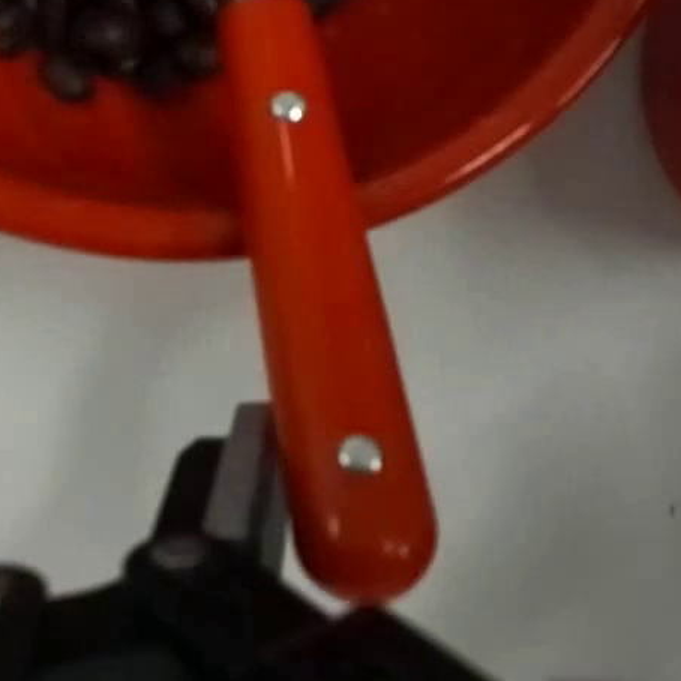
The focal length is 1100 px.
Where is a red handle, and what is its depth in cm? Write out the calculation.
Location: (344, 422)
Endpoints: (260, 311), (376, 286)
Apparent size = sqrt((376 - 260)^2 + (311 - 286)^2) = 119 px
Physical size: about 1.5 cm
Distance from the camera = focal length * physical size / apparent size = 1100 * 1.5 / 119 = 13.9 cm
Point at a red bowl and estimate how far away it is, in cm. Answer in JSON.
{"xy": [476, 32], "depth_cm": 18.7}
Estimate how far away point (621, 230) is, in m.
0.225
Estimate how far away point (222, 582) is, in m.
0.110
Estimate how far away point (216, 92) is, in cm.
20.2
